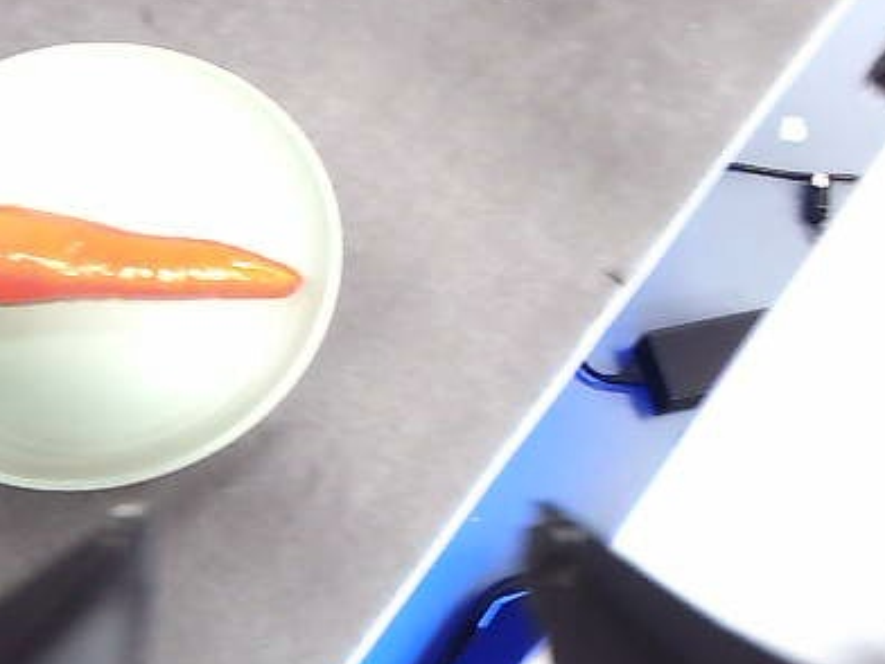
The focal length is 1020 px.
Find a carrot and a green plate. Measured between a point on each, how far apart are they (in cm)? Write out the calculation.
Carrot: at (118, 260), depth ≈ 40.8 cm
Green plate: at (86, 376), depth ≈ 41.3 cm
Offset in the image plane ≈ 4.8 cm
Depth offset = 41.3 - 40.8 = 0.5 cm
Distance = √(offset in the image plane² + depth offset²) = √(4.8² + 0.5²) = 4.8 cm
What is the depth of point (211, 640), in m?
0.377
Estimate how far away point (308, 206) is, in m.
0.425
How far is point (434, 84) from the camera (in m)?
0.477
